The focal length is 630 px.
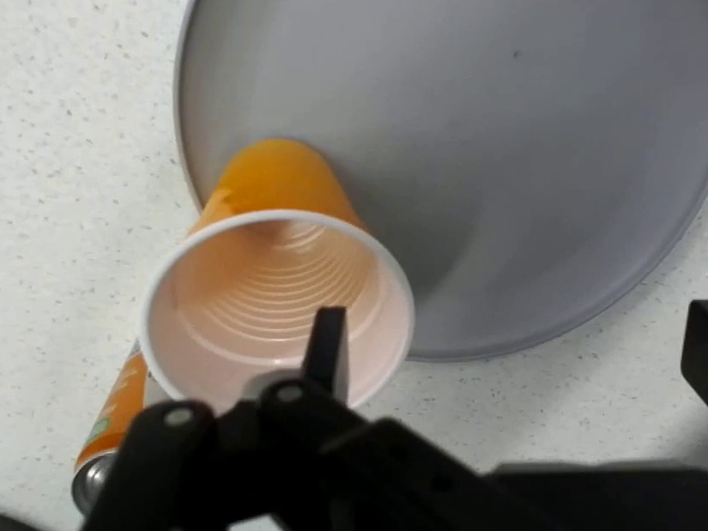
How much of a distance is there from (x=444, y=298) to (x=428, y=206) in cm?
5.8

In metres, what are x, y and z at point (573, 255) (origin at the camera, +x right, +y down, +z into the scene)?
(0.121, -0.006, 0.338)

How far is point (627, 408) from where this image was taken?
40.1 cm

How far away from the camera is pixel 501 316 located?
1.164 feet

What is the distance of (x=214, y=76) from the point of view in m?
0.288

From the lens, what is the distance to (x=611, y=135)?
307 millimetres

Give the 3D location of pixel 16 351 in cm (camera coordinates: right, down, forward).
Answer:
(-19.0, 4.8, 36.9)

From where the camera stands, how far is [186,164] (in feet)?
0.977

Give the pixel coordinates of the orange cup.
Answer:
(276, 184)

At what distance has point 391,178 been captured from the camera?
318mm

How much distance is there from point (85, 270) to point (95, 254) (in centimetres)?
1.2

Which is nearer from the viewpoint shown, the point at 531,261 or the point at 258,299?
the point at 258,299

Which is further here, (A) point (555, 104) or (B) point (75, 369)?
(B) point (75, 369)

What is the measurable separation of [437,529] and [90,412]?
0.362 meters

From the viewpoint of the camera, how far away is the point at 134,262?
1.126 ft

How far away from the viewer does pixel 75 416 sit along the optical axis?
1.291 feet

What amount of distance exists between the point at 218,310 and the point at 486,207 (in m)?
0.149

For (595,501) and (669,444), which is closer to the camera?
(595,501)
